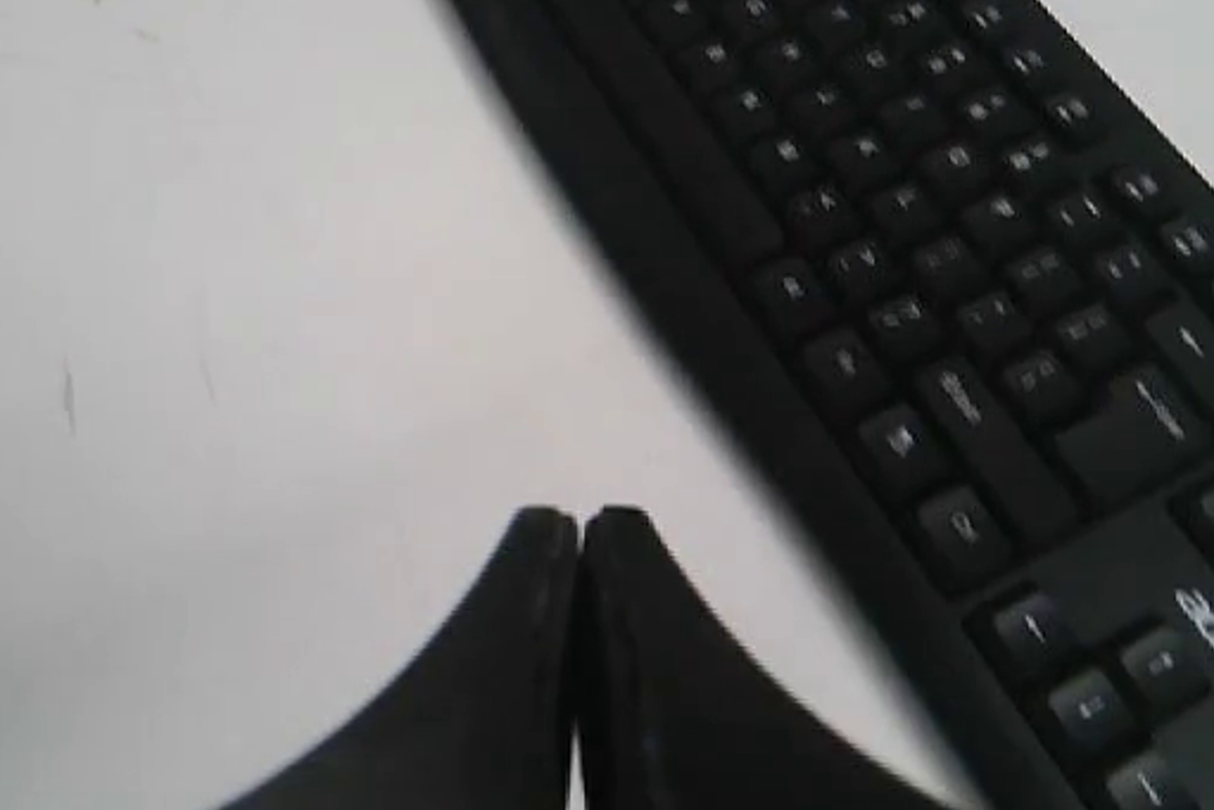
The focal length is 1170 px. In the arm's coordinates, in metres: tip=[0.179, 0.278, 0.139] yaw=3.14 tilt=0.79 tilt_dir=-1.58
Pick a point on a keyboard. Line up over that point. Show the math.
Keyboard: at (1022, 371)
Spot straight below the gripper: (543, 767)
Offset right in the image ≈ 0.110 m
Offset up in the image ≈ 0.087 m
Image right, in the arm's axes = (cos(yaw), sin(yaw)) = (cos(3.14), sin(3.14)) = (-1.000, 0.002)
Image up, in the arm's axes = (-sin(yaw), cos(yaw)) = (-0.002, -1.000)
Move = offset right × image right + offset up × image up = 0.110 × (-1.000, 0.002) + 0.087 × (-0.002, -1.000) = (-0.110, -0.087) m
New position = tip + move = (0.179, 0.278) + (-0.110, -0.087) = (0.069, 0.191) m
Distance to move = √((-0.110)² + (-0.087)²) = 0.140 m
Lined up before moving (within 0.02 m)? 0.140 ≥ 0.02, so no
